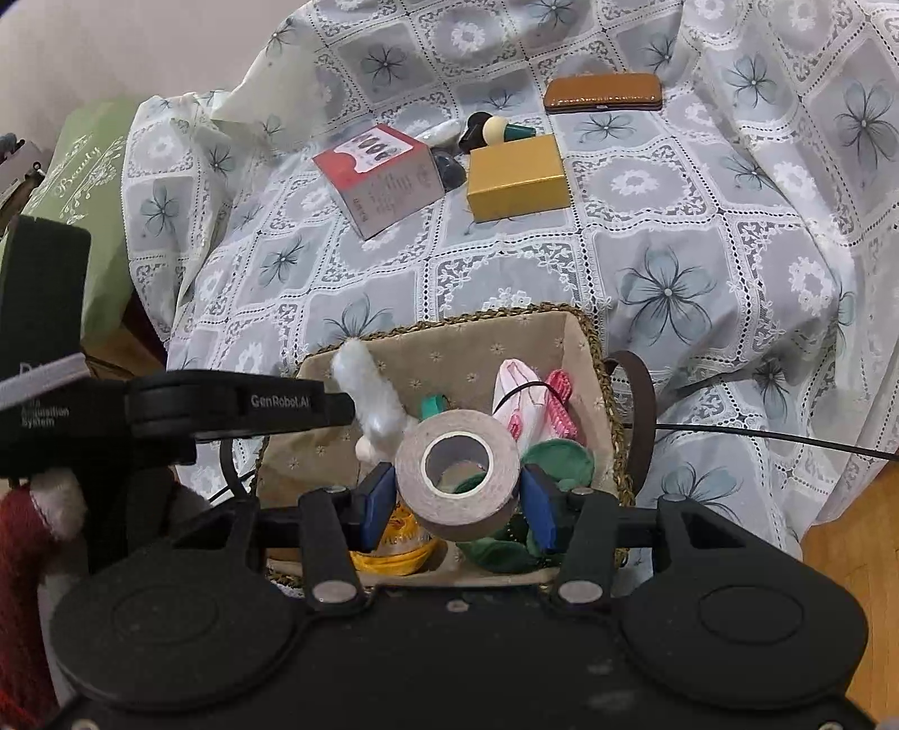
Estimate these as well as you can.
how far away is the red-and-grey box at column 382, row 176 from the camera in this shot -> From the lens, the red-and-grey box at column 382, row 176 is about 14in away.
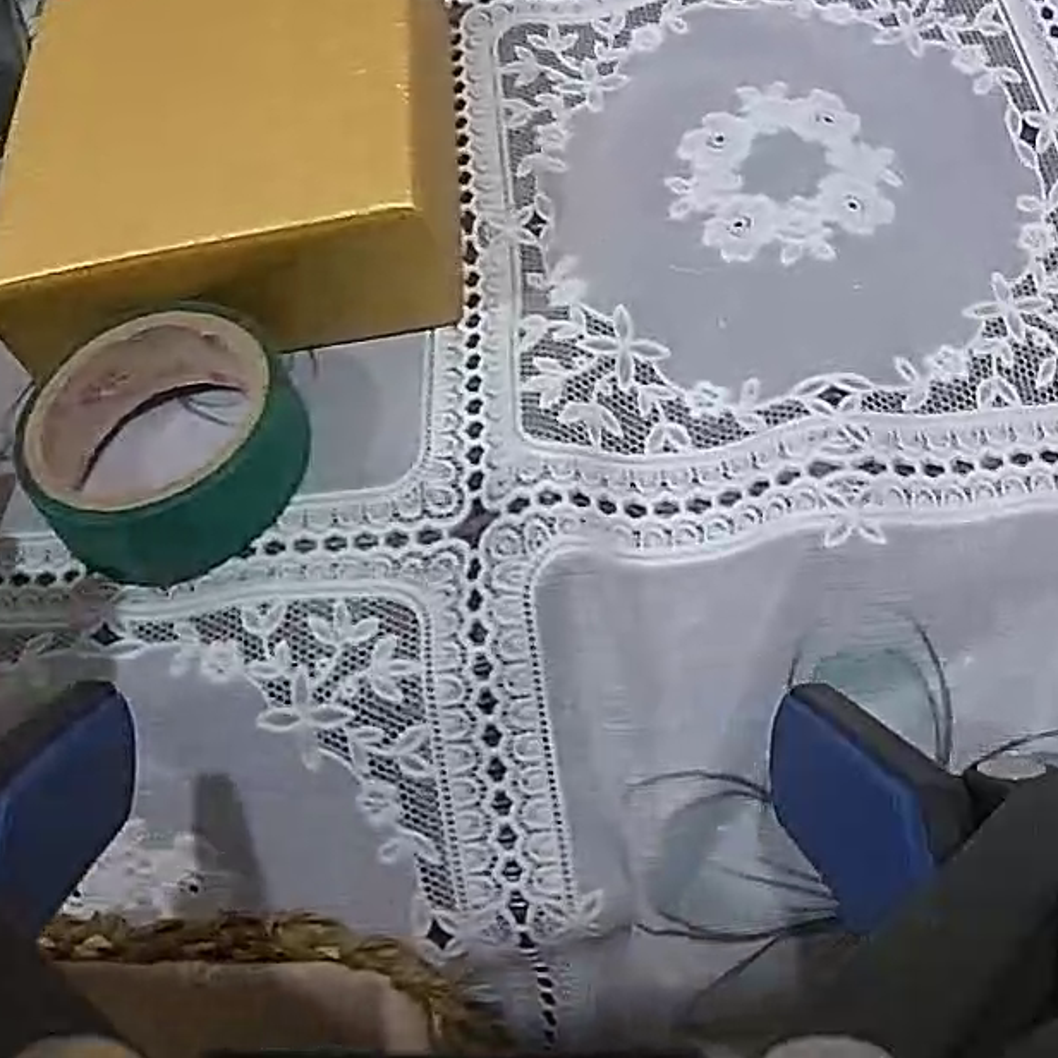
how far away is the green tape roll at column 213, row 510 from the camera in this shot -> From the lens, the green tape roll at column 213, row 510 is about 8in away.
